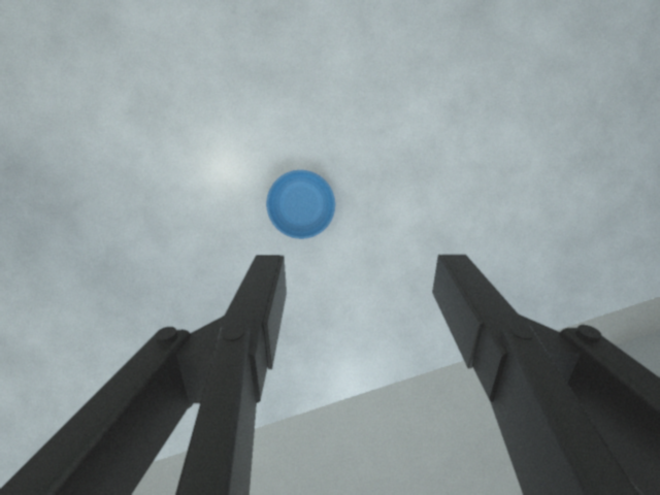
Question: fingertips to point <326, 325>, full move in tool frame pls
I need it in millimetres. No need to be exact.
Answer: 14 mm left, 235 mm down, 259 mm forward

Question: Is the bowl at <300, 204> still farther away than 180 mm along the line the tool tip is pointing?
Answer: yep

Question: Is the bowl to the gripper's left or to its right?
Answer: left

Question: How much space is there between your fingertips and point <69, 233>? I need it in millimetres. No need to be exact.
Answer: 441 mm

